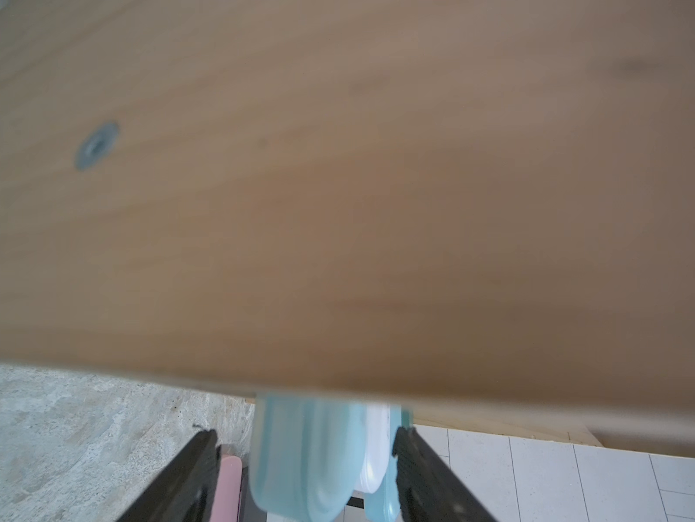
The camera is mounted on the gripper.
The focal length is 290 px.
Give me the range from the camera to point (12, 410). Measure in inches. 6.2
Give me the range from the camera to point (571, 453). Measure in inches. 26.7
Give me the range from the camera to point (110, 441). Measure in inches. 8.5
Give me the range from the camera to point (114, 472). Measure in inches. 8.5
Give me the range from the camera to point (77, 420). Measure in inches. 7.6
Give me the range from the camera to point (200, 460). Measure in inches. 2.9
